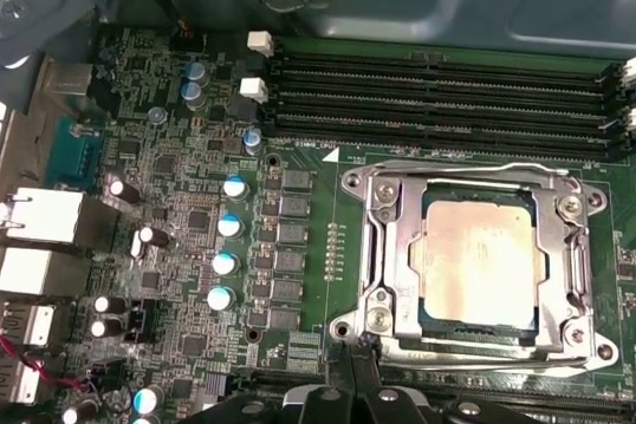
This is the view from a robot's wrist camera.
the cpu_width: 2 in
depth at the cpu: 7 in
straight-line distance the cpu at pixel (475, 261) to the green motherboard at pixel (181, 223): 4 in
